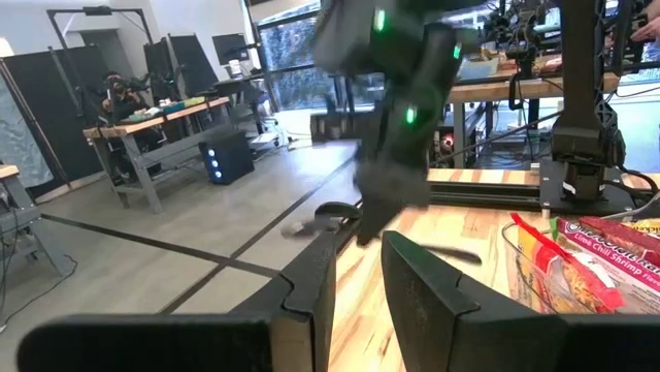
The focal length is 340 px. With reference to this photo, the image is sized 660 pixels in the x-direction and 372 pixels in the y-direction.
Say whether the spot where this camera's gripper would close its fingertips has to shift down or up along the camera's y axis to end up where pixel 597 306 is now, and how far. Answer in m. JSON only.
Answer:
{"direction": "down", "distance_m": 0.073}

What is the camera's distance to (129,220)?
3207 mm

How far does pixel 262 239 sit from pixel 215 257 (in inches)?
13.62

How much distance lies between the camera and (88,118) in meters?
3.329

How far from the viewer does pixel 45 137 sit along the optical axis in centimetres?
391.9

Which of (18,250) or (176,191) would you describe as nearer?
(18,250)

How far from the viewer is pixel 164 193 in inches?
148.71

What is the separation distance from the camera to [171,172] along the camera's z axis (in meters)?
3.850

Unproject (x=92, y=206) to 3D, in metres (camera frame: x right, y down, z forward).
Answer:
(-2.763, 0.195, 3.812)

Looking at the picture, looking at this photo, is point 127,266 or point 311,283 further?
point 127,266

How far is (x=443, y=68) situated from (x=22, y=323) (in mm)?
2746

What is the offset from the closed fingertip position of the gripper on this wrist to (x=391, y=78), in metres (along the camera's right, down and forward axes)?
(0.036, -0.106, 0.151)

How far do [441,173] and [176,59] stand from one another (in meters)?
3.503

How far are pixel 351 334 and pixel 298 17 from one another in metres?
5.251

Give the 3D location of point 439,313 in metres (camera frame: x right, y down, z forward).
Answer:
(0.020, 0.023, 0.063)

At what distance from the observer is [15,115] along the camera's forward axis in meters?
3.582

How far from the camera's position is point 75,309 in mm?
2021

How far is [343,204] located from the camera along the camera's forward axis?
0.660 metres

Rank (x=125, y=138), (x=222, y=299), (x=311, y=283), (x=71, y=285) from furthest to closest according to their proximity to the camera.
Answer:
1. (x=125, y=138)
2. (x=71, y=285)
3. (x=222, y=299)
4. (x=311, y=283)

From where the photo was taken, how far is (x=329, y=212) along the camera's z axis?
0.671 metres

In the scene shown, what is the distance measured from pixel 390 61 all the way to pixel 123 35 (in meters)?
4.546

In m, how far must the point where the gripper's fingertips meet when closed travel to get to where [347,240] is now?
0.507

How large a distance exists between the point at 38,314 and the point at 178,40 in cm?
274.9

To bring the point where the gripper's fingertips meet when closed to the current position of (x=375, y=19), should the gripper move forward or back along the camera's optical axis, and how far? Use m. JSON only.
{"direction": "forward", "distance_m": 0.110}

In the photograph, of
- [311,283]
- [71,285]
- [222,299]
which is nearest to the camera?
[311,283]

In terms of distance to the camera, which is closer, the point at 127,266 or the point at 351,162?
the point at 127,266

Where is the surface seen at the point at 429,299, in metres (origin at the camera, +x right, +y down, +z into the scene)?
(0.020, 0.022, 0.067)
